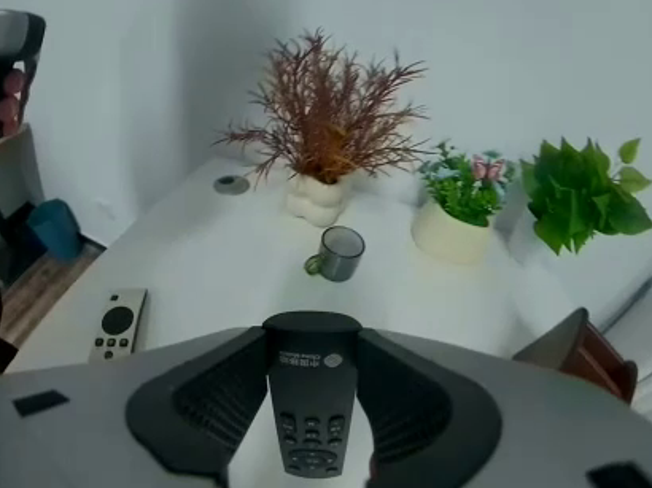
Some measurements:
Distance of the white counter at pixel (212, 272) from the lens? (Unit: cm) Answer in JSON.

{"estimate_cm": 29.0}

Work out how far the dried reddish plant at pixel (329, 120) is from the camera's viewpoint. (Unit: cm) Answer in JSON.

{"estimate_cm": 29.2}

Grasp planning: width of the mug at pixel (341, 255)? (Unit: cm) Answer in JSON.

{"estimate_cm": 5.3}

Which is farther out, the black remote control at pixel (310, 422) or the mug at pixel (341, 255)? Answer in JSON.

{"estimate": "mug"}

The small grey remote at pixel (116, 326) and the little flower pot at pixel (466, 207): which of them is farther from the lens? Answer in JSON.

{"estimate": "little flower pot"}

